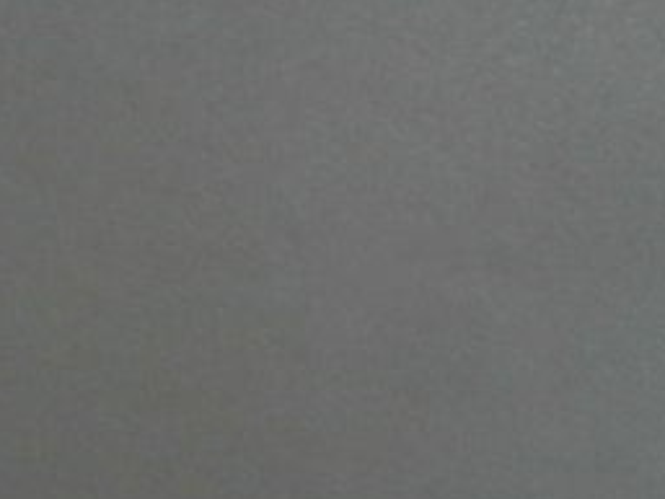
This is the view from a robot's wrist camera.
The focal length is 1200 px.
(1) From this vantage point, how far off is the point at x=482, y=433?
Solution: Roughly 0.17 m from the viewpoint.
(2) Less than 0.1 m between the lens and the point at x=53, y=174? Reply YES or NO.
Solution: NO
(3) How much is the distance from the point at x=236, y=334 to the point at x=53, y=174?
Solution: It's about 0.03 m.
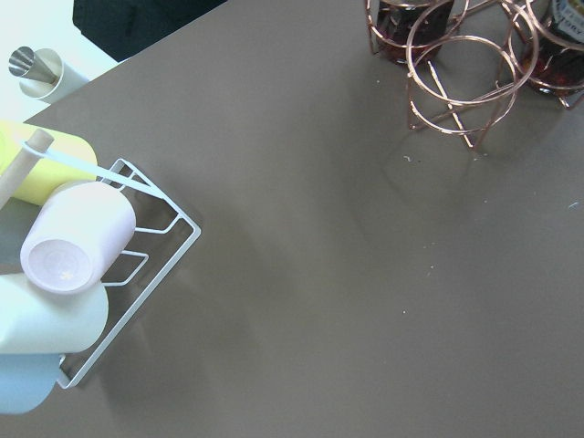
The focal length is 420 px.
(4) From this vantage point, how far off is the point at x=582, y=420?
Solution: Roughly 0.34 m from the viewpoint.
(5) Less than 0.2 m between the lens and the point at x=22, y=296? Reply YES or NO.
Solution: NO
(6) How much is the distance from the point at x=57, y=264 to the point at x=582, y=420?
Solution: It's about 0.43 m.
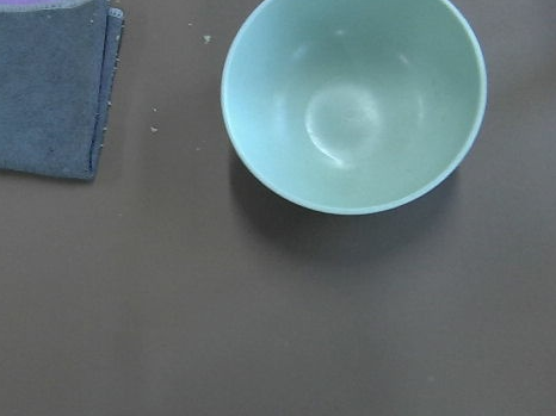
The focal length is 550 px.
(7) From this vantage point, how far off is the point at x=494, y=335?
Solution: Roughly 0.31 m from the viewpoint.
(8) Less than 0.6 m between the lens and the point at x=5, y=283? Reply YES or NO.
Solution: YES
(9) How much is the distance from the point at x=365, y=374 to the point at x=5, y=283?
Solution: It's about 0.24 m.
